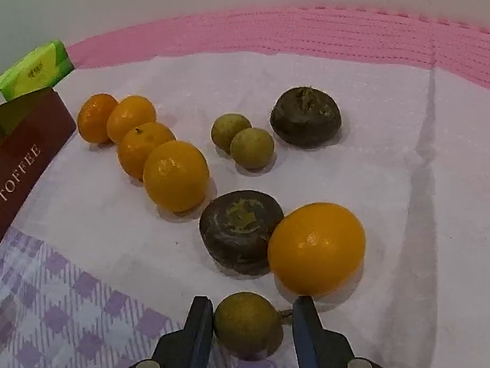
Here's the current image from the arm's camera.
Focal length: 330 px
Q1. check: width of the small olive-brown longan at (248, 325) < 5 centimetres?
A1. yes

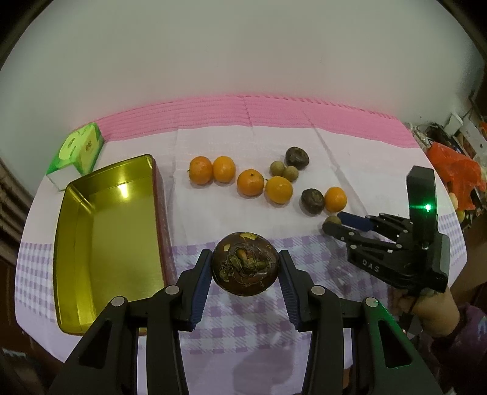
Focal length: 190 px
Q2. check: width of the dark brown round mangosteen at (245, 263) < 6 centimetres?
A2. yes

